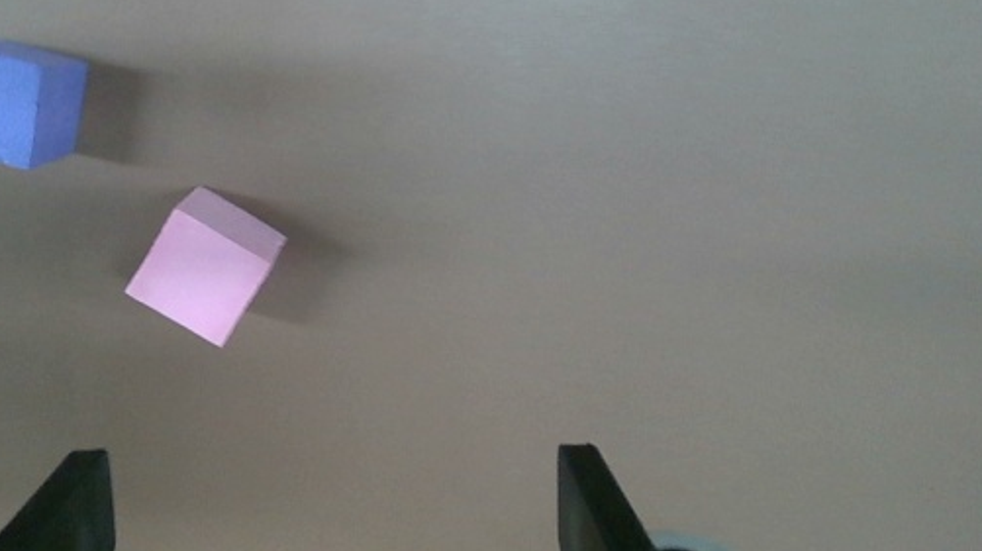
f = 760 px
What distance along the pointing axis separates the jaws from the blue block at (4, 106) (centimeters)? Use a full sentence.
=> In the gripper's forward direction, the gap from the tips to the blue block at (4, 106) measures 24.7 centimeters.
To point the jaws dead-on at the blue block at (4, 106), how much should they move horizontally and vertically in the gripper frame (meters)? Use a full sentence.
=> The gripper should go 0.189 meters to the left and 0.070 meters up.
